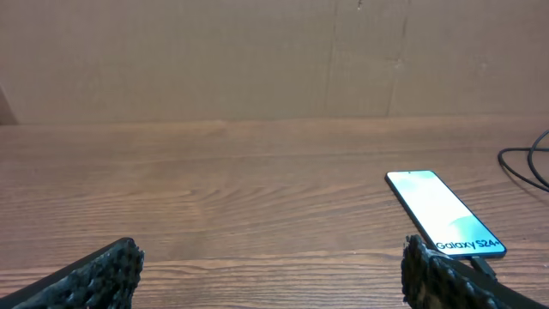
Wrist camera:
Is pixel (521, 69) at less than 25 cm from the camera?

no

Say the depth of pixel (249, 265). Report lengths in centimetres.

approximately 29 cm

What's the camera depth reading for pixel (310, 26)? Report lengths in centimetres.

approximately 54 cm

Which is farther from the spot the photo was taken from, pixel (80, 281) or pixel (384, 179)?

pixel (384, 179)

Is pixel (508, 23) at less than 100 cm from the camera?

yes

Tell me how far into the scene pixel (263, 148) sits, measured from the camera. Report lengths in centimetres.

approximately 51 cm

